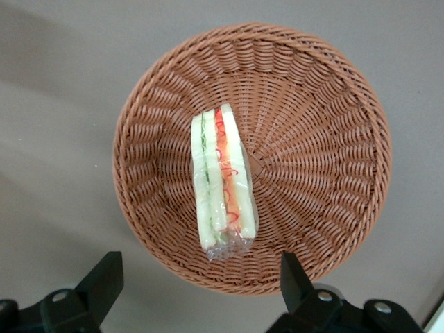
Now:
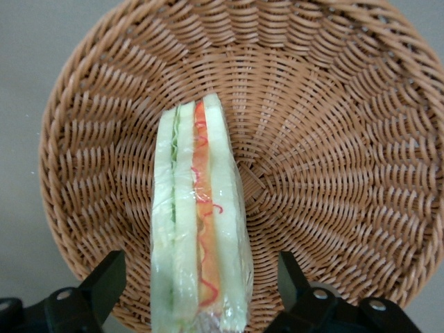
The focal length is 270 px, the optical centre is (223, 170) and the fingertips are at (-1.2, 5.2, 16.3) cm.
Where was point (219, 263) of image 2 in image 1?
[238, 201]
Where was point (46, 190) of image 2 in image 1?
[116, 171]
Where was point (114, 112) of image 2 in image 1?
[159, 118]
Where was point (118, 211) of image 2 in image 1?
[159, 190]
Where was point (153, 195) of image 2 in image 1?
[193, 168]
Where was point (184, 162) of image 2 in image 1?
[211, 146]
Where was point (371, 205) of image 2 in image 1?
[339, 177]
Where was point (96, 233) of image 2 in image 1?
[146, 204]
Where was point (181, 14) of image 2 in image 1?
[206, 55]
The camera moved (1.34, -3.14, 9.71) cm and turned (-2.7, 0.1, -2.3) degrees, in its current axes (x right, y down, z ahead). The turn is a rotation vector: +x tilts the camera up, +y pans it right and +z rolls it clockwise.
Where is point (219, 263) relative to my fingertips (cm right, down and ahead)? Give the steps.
Match in image 1: (238, 201)
Lens distortion: small
With the camera's turn undone = (238, 201) rotated by (2.7, -0.1, 2.3) degrees = (236, 189)
Parallax in y = 189 - 263 = -74 px
Pixels from centre = 189 - 170 = 19 px
Depth = (focal length × move down - pixels from centre × move ahead) / parallax = (270 × (-3.14) - 19 × 9.71) / (-74) = (-847.8 - 184.49) / (-74) = -1032.29 / (-74) = 13.9 cm
Right of the camera = (x - centre x) × depth / focal length = (219 - 223) × 13.9 / 270 = -0.2 cm
Down from the camera = (y - centre y) × depth / focal length = (263 - 170) × 13.9 / 270 = 4.8 cm
Offset = (right, down, depth) - fingertips = (-0.2, 4.8, 13.9) - (-1.2, 5.2, 16.3) = (1.0, -0.4, -2.4) cm
Between the fingers? yes
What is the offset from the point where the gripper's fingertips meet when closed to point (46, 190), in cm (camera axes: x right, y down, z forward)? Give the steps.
Match in image 1: (116, 171)
Lens distortion: small
With the camera's turn undone = (116, 171) rotated by (2.7, -0.1, 2.3) degrees = (116, 154)
Parallax in x = 116 - 46 = 70 px
Pixels from centre = 116 - 223 = -107 px
Depth = (focal length × move right - pixels from centre × move ahead) / parallax = (270 × 1.34 - (-107) × 9.71) / 70 = (361.8 - (-1038.97)) / 70 = 1400.77 / 70 = 20.0 cm
Right of the camera = (x - centre x) × depth / focal length = (46 - 223) × 20.0 / 270 = -13.1 cm
Down from the camera = (y - centre y) × depth / focal length = (190 - 170) × 20.0 / 270 = 1.5 cm
Offset = (right, down, depth) - fingertips = (-13.1, 1.5, 20.0) - (-1.2, 5.2, 16.3) = (-11.9, -3.7, 3.7) cm
Between the fingers? no
